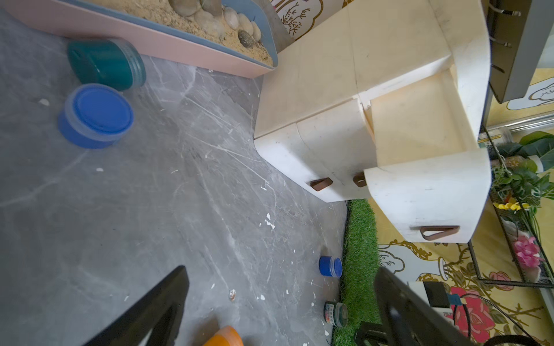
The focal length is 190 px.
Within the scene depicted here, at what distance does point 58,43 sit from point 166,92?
0.243 ft

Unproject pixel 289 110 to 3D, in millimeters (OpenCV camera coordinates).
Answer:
(14, -73, 263)

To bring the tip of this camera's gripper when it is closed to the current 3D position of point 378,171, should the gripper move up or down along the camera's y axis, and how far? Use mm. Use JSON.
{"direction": "up", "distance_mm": 48}

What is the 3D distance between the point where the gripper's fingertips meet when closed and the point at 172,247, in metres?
0.12

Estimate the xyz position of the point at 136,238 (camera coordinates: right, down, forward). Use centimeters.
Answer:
(-11.3, 5.3, 15.3)

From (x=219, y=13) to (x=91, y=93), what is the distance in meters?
0.18

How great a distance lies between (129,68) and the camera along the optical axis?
0.15 m

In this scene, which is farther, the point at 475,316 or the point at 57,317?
the point at 475,316

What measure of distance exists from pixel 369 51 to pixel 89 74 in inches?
10.04

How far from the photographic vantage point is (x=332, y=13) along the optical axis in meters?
0.47

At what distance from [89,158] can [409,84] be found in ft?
0.91

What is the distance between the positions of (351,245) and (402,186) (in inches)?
15.82

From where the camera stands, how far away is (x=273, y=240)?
28.3 centimetres

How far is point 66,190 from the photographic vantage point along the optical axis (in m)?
0.13

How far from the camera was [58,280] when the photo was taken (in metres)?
0.12

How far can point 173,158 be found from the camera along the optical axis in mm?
189

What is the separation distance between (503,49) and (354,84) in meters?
0.43

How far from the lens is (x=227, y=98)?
0.865 ft

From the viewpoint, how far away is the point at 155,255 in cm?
16.2

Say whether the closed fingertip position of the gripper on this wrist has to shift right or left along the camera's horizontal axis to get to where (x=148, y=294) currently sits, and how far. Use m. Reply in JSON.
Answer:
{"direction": "left", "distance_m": 0.051}

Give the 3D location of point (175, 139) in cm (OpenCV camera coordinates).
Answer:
(-10.4, -2.7, 19.4)

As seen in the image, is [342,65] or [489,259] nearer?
[342,65]

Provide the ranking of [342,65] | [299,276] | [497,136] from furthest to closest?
[497,136] > [299,276] > [342,65]

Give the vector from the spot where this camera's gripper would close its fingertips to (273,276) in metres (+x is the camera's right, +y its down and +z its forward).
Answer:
(-0.008, 0.090, 0.173)

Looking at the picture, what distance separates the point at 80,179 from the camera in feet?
0.44

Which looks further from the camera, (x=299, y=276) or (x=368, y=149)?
(x=299, y=276)

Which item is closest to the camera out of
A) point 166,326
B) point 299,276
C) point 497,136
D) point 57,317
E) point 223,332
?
point 166,326
